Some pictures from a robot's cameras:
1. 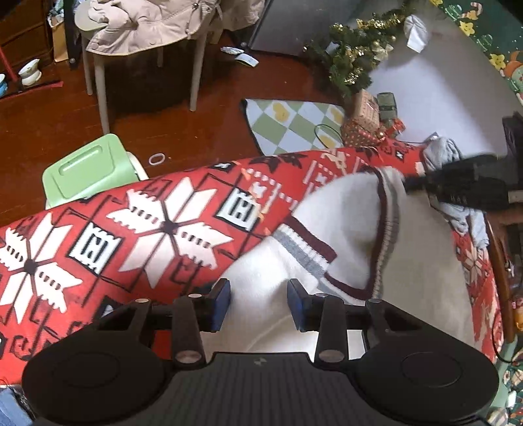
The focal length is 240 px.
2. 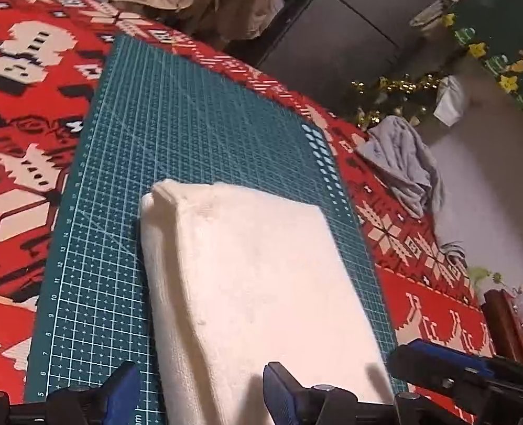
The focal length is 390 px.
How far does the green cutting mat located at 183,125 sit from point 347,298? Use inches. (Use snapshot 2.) About 8.3in apart.
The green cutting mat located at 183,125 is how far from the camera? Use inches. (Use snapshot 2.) It's roughly 13.6in from the lens.
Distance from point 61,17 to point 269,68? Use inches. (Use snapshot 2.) Estimated: 55.8in.
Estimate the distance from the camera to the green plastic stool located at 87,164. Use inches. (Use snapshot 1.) Close to 13.1in.
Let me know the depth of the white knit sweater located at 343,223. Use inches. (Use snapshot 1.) The camera is 8.5in from the white knit sweater located at 343,223.
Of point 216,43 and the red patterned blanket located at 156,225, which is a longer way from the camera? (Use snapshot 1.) Point 216,43 is the more distant one.
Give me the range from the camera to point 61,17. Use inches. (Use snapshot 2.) 14.1in or so.
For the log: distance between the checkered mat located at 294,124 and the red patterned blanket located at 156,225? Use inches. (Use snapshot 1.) 37.1in or so.
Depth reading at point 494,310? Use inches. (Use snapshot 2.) It's about 28.6in away.
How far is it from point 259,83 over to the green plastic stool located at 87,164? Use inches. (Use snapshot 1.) About 37.8in apart.
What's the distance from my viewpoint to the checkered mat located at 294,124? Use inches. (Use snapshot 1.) Approximately 38.6in.
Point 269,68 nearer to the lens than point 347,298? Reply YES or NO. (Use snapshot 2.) NO
